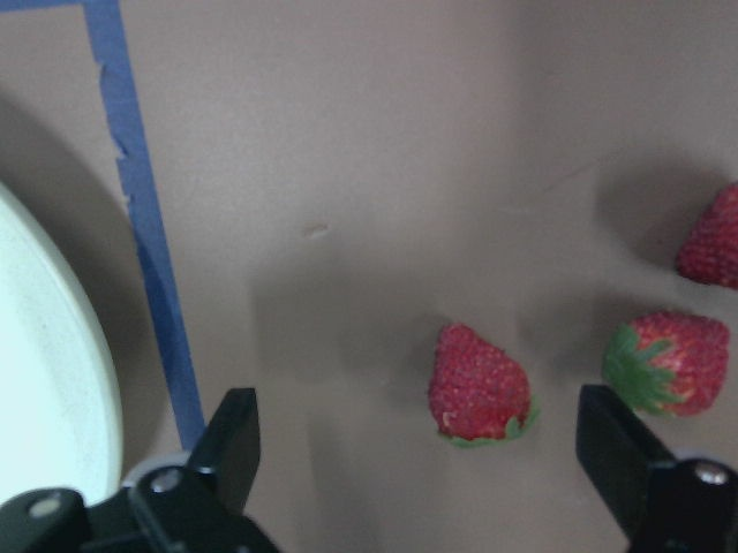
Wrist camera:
gripper line-up move for the strawberry at x=664, y=365 (millimetres; count right and down as positive):
67, -16
the pale mint plate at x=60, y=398 observed depth (millimetres):
164
the pale mint plate horizontal side vs hand:
left
